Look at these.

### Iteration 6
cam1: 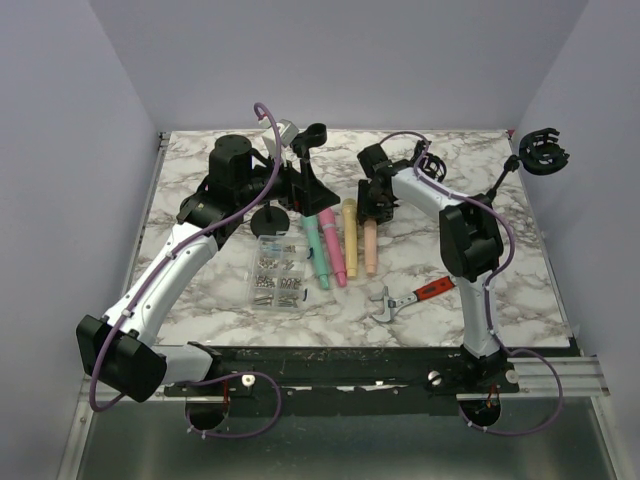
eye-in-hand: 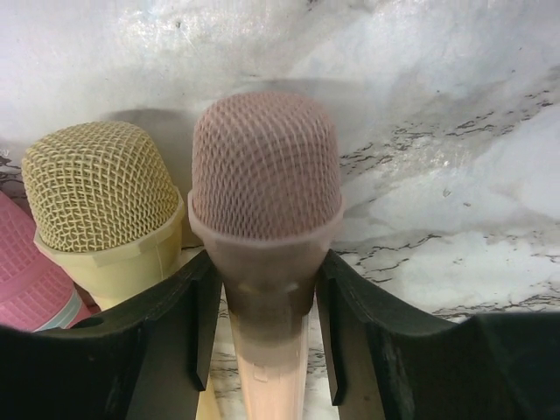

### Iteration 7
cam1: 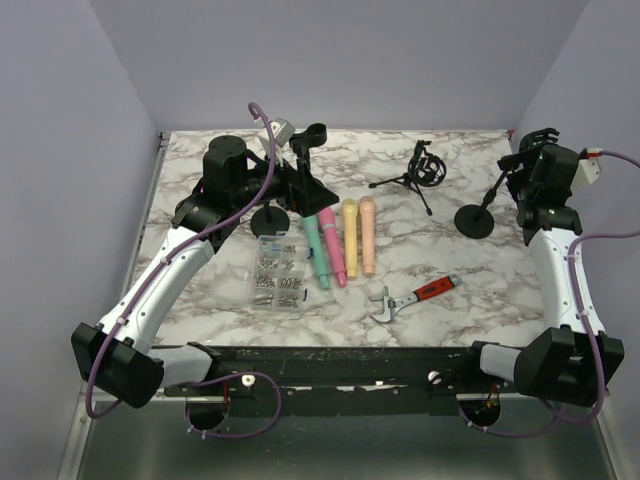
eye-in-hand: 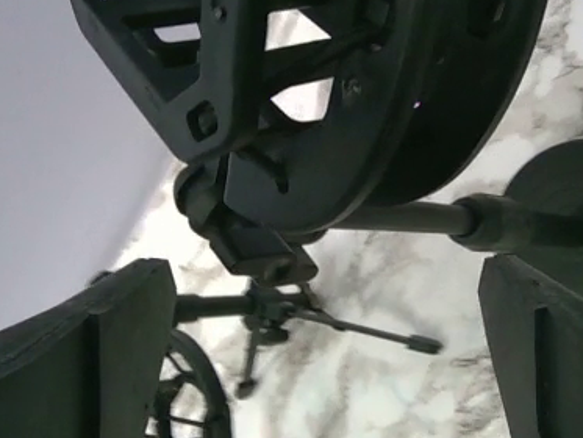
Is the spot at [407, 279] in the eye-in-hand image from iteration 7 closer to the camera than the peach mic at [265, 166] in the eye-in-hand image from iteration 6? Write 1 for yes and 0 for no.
0
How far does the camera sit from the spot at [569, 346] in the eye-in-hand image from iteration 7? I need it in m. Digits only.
0.087
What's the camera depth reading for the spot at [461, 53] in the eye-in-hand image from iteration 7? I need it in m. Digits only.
0.091
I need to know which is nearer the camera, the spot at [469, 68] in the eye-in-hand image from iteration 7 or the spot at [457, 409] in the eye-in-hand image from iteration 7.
spot at [469, 68] in the eye-in-hand image from iteration 7
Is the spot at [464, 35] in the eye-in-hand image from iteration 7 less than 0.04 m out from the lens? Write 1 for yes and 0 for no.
0
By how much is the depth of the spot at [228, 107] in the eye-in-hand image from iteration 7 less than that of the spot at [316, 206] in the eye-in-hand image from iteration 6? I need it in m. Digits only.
0.022
